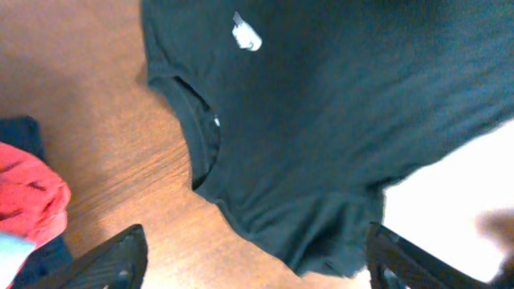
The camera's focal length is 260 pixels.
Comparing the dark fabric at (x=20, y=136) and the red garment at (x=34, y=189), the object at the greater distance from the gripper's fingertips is the dark fabric.
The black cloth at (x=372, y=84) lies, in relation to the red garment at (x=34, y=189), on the right side of it in the image.
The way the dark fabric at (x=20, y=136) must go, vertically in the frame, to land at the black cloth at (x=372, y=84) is up.
